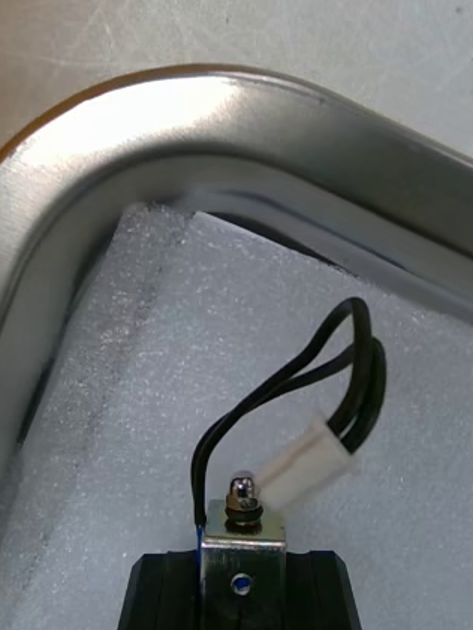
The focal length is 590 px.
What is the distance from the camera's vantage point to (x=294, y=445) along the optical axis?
0.113 m

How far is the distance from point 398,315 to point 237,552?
5.0 cm

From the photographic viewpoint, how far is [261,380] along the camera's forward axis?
0.112 metres

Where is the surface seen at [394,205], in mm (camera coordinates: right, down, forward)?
(21, -15, 78)

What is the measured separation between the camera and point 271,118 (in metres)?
0.076

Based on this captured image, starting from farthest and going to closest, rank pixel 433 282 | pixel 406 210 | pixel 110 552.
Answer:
pixel 110 552 > pixel 433 282 > pixel 406 210

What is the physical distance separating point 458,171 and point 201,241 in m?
0.047

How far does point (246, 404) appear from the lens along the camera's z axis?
0.113 m

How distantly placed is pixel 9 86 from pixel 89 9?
20 millimetres

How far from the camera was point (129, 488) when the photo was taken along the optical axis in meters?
0.117

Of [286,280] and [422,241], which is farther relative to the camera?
[286,280]

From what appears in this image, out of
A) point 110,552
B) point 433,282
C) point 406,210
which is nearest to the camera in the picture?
point 406,210

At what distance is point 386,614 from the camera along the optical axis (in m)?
0.122

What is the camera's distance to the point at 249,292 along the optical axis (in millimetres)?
109

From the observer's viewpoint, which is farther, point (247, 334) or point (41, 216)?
point (247, 334)

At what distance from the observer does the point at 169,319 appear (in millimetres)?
110

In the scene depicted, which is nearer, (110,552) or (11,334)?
(11,334)

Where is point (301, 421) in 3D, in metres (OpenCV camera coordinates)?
(0.013, 0.020, 0.114)

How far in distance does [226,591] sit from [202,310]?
48mm

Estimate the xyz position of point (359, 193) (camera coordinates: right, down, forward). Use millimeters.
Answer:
(17, -16, 78)

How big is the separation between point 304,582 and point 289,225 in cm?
5.9

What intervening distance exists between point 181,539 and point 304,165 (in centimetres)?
7.9

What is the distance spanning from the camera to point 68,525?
11.9 centimetres
